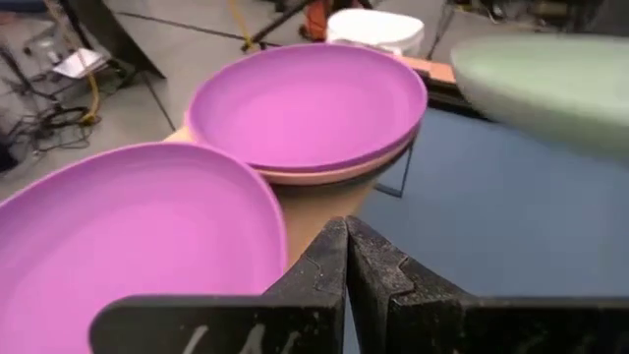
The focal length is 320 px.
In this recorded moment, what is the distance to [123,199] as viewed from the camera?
0.672ft

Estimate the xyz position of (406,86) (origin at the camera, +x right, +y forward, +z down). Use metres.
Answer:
(0.075, 0.267, -0.079)

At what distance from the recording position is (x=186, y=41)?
298.9 centimetres

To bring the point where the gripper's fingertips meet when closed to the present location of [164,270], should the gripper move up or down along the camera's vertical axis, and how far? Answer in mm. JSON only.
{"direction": "down", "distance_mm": 31}

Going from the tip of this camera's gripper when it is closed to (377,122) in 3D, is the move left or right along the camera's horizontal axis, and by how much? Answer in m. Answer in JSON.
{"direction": "right", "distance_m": 0.040}

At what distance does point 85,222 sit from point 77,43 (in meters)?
2.956

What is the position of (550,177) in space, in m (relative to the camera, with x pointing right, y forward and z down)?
(0.321, 0.432, -0.004)

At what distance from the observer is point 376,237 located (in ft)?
0.284

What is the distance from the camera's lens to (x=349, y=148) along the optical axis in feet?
0.819

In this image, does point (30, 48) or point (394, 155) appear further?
point (30, 48)

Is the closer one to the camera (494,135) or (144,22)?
(494,135)

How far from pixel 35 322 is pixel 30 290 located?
0.020m

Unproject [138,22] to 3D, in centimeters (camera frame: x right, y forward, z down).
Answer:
(-194.1, 342.2, -171.9)

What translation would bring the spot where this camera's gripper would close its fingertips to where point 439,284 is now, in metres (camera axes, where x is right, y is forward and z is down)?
(0.014, -0.048, 0.001)

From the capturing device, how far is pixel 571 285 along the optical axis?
0.324 meters

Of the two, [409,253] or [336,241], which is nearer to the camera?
[336,241]

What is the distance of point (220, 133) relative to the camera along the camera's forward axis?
258mm

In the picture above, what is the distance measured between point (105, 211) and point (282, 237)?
12.8cm

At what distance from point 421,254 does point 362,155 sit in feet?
0.684

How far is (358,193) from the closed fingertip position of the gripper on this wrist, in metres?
0.131

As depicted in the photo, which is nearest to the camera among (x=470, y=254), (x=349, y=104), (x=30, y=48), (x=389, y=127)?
(x=389, y=127)

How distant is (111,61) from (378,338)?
3.018 meters

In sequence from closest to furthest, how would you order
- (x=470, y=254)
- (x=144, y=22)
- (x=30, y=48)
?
(x=470, y=254), (x=30, y=48), (x=144, y=22)

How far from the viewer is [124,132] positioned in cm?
203.6

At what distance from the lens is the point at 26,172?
1807mm

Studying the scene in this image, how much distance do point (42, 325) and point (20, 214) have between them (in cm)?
7.7

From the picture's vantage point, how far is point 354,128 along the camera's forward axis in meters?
0.267
